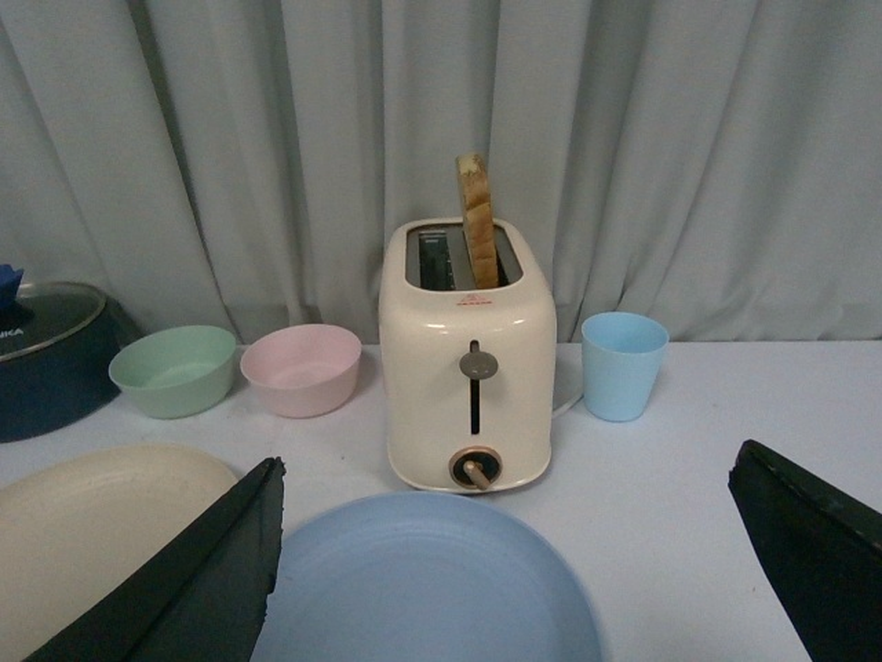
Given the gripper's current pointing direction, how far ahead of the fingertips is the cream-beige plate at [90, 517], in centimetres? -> 21.8
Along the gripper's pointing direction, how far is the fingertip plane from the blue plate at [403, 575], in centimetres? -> 16.3
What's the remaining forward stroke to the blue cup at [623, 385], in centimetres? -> 32.7
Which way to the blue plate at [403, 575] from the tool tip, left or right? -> left
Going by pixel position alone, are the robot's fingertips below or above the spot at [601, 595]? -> Above.
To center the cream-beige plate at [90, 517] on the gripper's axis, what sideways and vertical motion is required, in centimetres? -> left: 28.1; down: 26.2
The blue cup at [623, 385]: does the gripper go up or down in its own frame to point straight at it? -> down
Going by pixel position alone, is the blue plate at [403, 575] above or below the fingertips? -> Below.
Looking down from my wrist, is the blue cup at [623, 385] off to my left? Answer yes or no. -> No.
